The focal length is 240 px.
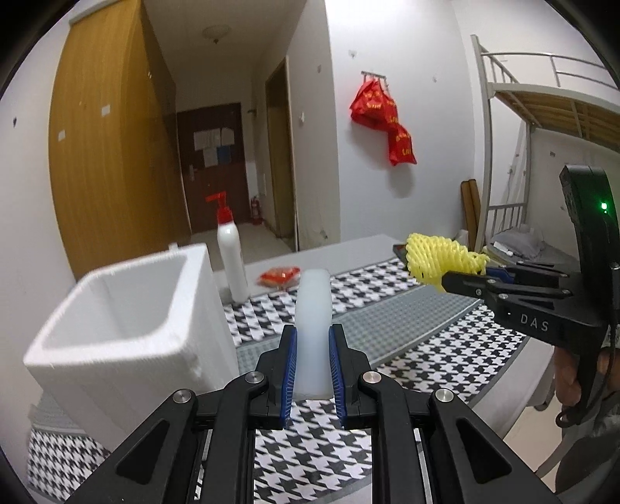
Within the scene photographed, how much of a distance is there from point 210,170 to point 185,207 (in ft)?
2.338

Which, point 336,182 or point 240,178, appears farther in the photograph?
point 240,178

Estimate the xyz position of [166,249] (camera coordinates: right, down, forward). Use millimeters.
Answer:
(-1301, -183, 1856)

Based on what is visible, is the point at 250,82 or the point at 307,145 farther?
the point at 250,82

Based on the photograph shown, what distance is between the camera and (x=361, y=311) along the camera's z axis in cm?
39.0

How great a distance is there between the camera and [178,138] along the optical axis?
2.860m

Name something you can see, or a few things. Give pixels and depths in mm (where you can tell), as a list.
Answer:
- red packet (280,276): 471 mm
- white styrofoam box (128,321): 238 mm
- bunk bed (543,116)
- net (442,255)
- pale white foam block (314,330): 122 mm

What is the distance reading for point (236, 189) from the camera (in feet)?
11.745

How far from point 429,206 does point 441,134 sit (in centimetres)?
64.4

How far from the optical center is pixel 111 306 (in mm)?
220

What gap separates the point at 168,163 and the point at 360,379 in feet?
9.947

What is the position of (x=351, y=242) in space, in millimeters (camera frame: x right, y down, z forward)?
(111, -76, 667)

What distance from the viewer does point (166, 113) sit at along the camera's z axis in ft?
6.663

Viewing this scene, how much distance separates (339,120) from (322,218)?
0.732 metres

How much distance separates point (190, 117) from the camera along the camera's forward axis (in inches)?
109.88

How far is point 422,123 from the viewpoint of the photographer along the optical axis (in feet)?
4.680

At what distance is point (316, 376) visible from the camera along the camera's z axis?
0.108 metres

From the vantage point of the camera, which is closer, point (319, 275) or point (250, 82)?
point (319, 275)
